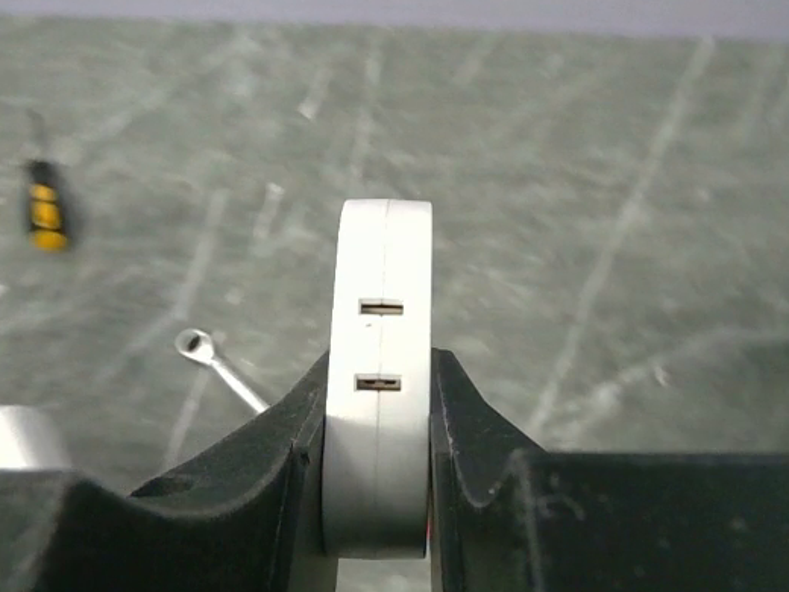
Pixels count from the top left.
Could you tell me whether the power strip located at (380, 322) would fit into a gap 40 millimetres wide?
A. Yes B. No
A
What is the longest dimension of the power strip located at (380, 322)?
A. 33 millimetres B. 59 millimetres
B
